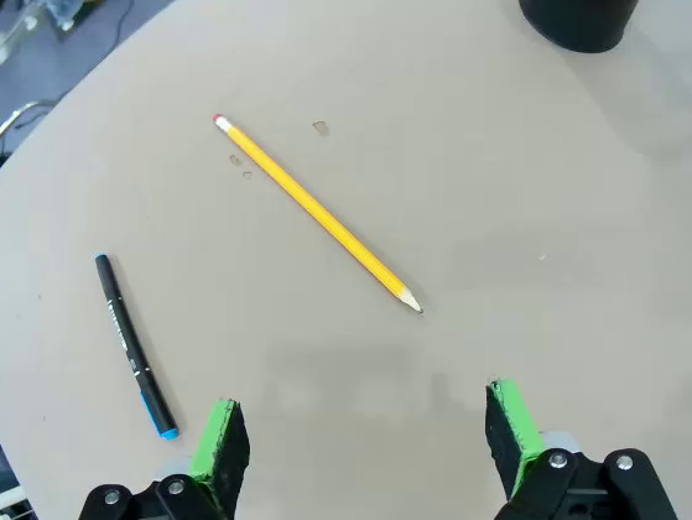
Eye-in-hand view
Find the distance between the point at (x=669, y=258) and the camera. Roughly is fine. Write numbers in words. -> Nine inches
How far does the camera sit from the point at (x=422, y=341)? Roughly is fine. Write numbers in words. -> Ten inches
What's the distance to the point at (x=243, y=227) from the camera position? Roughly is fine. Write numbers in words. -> Eleven inches
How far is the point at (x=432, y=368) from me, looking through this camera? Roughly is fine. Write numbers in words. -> Nine inches
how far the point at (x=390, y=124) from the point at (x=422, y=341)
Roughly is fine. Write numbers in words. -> Five inches
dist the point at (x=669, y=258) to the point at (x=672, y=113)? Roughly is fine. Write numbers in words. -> Four inches
